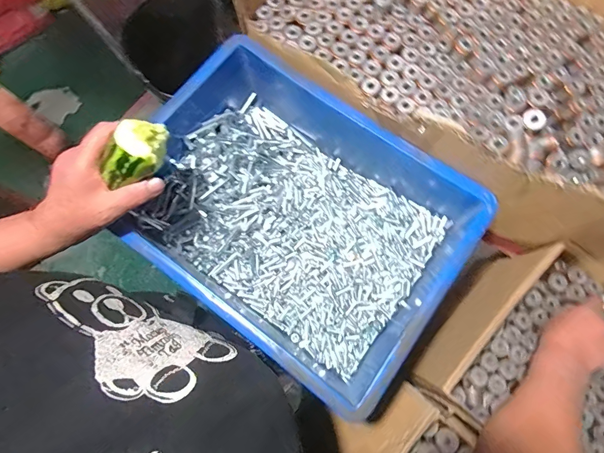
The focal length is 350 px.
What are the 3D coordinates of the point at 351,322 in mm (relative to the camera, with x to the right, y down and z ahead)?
(67, 128, 469)

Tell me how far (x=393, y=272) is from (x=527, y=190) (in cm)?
19.5

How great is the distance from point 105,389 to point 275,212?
0.335 meters

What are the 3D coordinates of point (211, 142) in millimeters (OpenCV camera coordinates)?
(-126, -118, 509)

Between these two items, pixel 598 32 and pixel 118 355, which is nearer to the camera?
pixel 118 355

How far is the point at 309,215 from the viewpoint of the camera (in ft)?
1.742

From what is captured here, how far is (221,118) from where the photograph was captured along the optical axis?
0.518m

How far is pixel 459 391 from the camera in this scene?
1.633 ft

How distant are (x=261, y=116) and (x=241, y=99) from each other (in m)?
0.039

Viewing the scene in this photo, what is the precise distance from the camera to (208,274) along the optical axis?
49.8 cm

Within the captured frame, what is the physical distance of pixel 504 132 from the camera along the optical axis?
398 millimetres

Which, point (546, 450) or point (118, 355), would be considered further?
point (546, 450)

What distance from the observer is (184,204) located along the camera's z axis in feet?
1.614

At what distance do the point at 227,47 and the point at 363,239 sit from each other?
12.42 inches

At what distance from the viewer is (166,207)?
1.625 feet

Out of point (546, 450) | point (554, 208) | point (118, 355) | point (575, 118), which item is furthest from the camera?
point (575, 118)

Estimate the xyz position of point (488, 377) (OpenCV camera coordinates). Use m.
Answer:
(0.285, 0.230, 0.520)

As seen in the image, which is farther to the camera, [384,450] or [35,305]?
[384,450]

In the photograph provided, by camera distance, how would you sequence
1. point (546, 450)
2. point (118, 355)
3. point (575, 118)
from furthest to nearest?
point (575, 118)
point (546, 450)
point (118, 355)

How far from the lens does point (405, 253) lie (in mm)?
486

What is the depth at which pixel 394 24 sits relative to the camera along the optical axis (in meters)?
0.462

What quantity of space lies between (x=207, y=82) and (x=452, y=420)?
23.42 inches

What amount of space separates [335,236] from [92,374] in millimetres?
349
